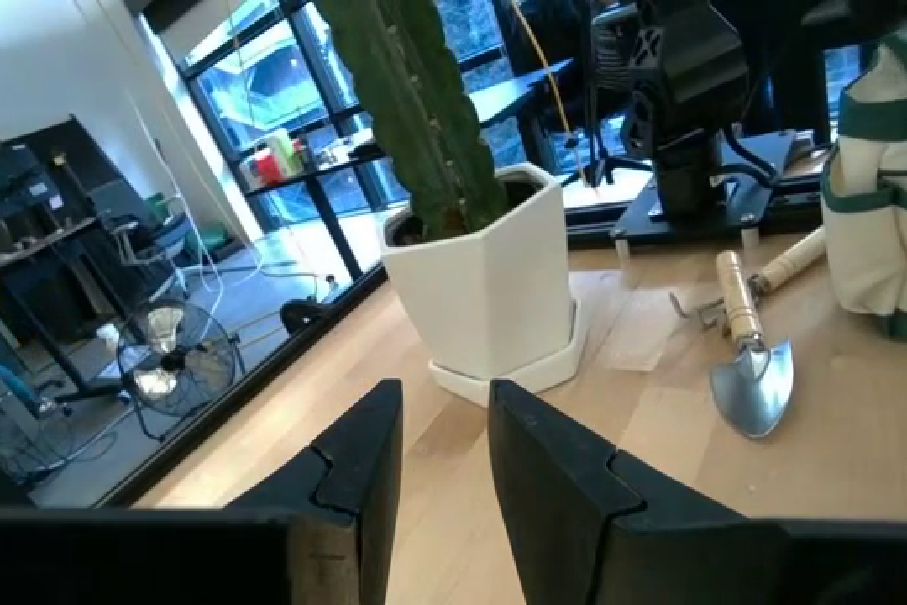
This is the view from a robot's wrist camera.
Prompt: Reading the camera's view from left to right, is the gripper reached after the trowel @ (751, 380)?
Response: no

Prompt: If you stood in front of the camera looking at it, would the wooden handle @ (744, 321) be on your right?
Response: no

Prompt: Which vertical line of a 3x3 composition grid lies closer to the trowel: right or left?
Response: right

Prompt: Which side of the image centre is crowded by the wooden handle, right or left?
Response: right

